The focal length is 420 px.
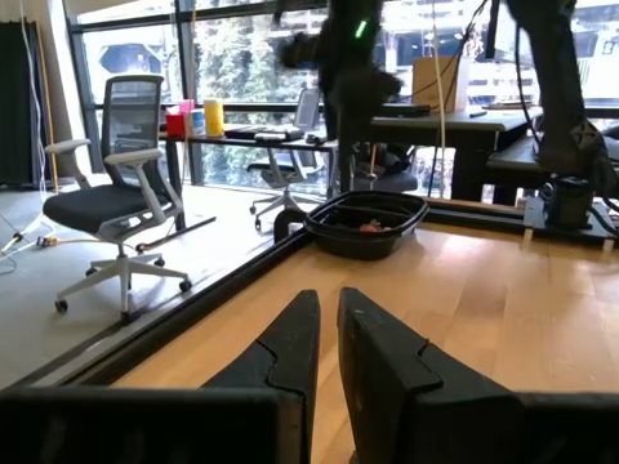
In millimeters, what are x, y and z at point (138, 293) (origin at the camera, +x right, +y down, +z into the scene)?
(-870, 312, 2081)

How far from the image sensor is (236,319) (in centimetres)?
43.7

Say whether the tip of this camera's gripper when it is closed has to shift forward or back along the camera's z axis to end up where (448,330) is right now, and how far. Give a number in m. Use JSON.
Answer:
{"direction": "forward", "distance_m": 0.306}

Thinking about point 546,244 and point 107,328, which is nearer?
point 546,244

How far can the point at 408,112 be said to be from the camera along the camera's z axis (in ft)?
3.705

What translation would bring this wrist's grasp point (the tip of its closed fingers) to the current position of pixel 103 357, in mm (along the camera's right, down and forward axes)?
(-184, 89, 243)

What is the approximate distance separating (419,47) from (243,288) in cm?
273.6

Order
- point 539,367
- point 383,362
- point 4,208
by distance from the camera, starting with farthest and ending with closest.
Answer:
point 4,208
point 539,367
point 383,362

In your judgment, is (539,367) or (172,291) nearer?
(539,367)

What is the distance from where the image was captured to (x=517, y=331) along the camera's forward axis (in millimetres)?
414

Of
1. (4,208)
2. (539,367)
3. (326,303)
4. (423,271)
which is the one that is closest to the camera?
(539,367)

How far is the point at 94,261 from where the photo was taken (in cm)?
246.4

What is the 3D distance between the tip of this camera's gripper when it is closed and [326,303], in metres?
0.365

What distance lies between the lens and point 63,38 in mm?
3493

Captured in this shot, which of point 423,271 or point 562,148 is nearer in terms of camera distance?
point 423,271

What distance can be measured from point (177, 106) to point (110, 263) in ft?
3.052

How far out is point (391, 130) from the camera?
3.597 feet

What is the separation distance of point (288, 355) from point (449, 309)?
0.420m

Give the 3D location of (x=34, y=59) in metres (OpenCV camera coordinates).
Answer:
(-2.319, -1.450, 3.399)

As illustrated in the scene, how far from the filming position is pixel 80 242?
275.4 centimetres

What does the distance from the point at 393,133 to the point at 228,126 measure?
142.5 cm

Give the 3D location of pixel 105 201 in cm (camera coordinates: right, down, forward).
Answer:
(-92.6, -13.7, 184.7)

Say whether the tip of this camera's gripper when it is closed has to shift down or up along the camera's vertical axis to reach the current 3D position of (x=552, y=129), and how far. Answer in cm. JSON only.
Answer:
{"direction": "up", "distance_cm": 16.6}

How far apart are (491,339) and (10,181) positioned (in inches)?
167.42

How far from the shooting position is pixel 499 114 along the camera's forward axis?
1.131m

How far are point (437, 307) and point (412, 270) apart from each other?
97mm

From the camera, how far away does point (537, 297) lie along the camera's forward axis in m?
0.480
